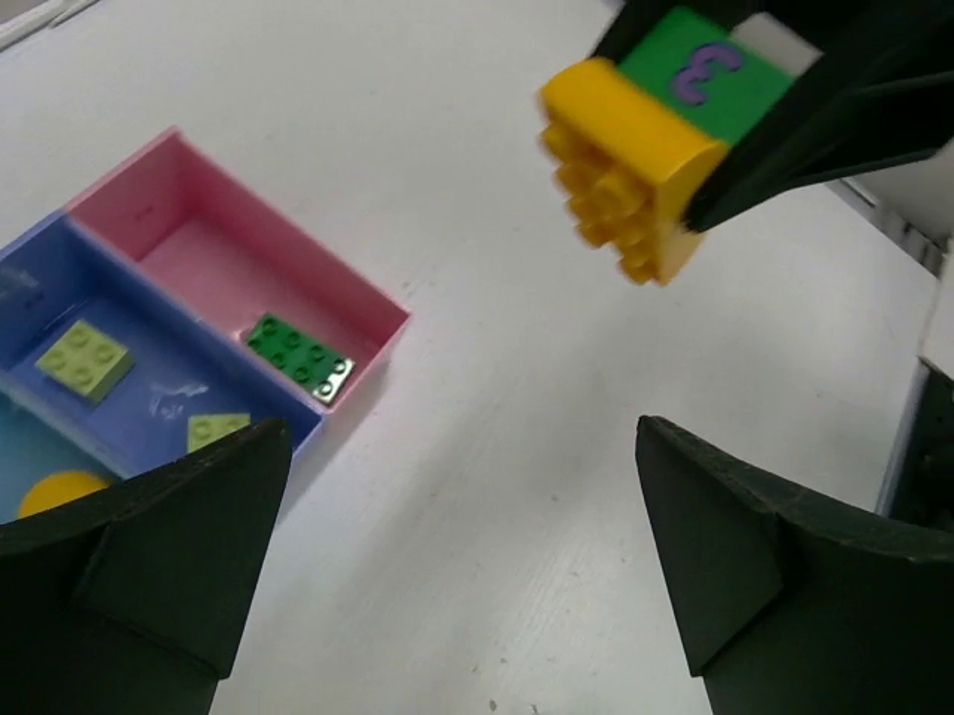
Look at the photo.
Must the jaws be moved left so they line up with the yellow brick at (638, 131)? True or false? -> false
How far should I advance the hand so its fingertips are level with the yellow brick at (638, 131)? -> 18 mm
Compute the lateral displacement of the green brick at (300, 356) from the center of the fingertips. -> 104 mm left
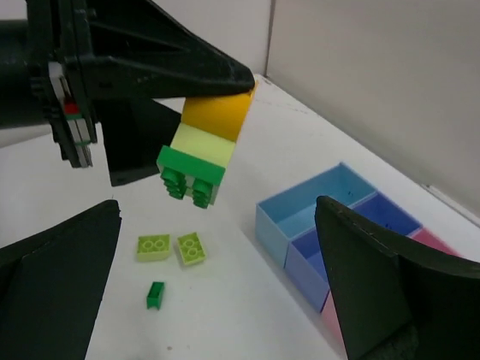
Must the jaws be moved left so they line up with the small green brick at (157, 295)? True or false? -> true
How far should I advance the hand so its fingertips are level with the small green brick at (157, 295)? -> 64 mm
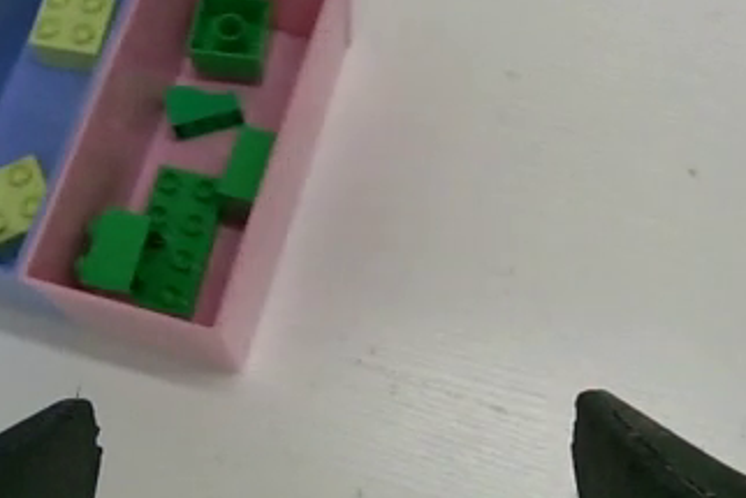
Must the jaws be moved left so they line up with the pink bin at (293, 128)? True or false? -> true
How far should I advance the hand so its fingertips are level with the pink bin at (293, 128)? -> 189 mm
